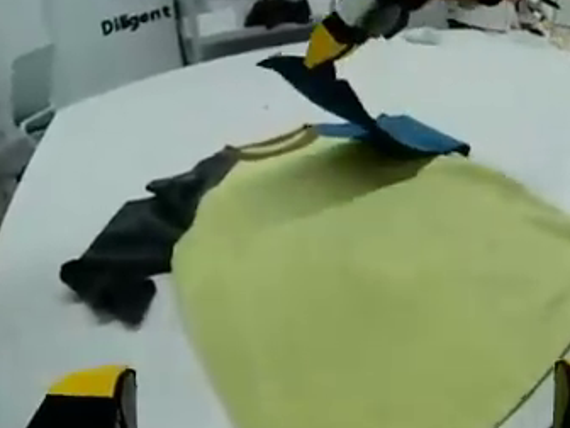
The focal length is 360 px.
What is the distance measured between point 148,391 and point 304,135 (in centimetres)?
37.6

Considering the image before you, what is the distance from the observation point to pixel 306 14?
210.9cm

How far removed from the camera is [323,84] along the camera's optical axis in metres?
0.33

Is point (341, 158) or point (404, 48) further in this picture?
point (404, 48)

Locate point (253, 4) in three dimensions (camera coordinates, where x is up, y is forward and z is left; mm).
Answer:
(1426, 2177, 265)

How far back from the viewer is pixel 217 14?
1.93 m

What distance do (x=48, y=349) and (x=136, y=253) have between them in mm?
123

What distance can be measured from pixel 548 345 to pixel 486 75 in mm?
743

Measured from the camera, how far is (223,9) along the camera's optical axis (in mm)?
1933

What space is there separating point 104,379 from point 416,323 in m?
0.20

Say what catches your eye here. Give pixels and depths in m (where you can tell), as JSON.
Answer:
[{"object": "table", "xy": [557, 124], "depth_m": 0.477}, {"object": "blue sleeve", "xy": [363, 111]}, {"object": "yellow garment", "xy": [379, 294], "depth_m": 0.256}]

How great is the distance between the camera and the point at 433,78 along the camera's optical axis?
2.291 ft

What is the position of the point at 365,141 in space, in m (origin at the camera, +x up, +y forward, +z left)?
(0.094, 0.454, -0.104)

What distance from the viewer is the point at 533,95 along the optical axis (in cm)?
59.5

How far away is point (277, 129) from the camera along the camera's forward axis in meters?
0.53

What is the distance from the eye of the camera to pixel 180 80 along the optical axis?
2.946 ft

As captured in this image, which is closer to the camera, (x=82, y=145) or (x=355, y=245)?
(x=355, y=245)

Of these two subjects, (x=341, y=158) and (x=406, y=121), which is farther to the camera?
(x=406, y=121)
